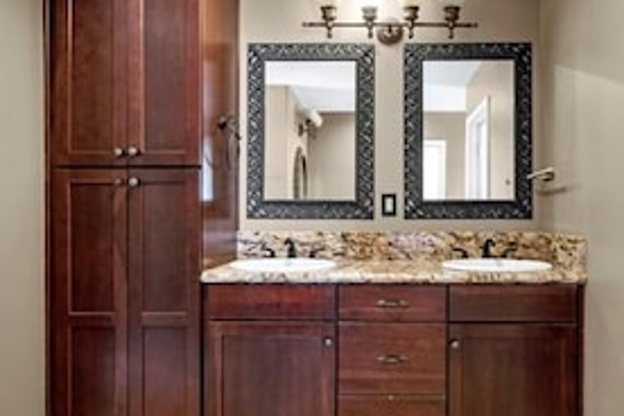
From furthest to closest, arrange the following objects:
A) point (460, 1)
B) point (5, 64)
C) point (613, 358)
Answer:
point (460, 1) → point (5, 64) → point (613, 358)

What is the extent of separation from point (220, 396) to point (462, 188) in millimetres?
1536

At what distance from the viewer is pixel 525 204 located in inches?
103

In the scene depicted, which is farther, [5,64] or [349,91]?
[349,91]

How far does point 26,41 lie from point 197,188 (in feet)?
2.87

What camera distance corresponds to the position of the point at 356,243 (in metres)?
2.72

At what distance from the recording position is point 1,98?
2.10m

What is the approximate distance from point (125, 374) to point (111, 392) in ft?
0.31

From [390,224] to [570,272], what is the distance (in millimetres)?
954

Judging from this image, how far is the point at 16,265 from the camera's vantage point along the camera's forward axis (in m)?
2.16

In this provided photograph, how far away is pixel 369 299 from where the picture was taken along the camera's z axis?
2159 millimetres

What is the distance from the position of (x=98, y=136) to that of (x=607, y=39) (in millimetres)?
2043

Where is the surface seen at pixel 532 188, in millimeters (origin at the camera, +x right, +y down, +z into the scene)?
(1179, -102, 2621)

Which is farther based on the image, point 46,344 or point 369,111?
point 369,111

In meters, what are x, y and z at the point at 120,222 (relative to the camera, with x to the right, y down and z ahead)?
(-0.76, 0.06, 2.30)

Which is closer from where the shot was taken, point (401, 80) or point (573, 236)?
point (573, 236)

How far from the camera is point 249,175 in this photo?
2.82m

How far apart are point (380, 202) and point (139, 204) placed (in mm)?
1175

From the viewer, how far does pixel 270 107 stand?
281 cm

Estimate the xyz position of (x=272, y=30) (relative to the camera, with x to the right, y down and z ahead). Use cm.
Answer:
(-17, -94, 280)

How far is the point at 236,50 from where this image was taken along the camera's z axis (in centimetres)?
278

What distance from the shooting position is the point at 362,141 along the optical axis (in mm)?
2761

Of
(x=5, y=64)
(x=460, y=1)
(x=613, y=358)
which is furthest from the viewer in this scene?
(x=460, y=1)
